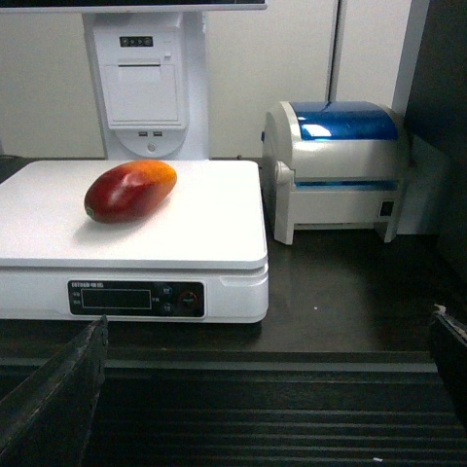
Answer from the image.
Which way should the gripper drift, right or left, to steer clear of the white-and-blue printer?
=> left
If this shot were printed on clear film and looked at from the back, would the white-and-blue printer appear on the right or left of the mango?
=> left
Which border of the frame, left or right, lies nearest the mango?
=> left
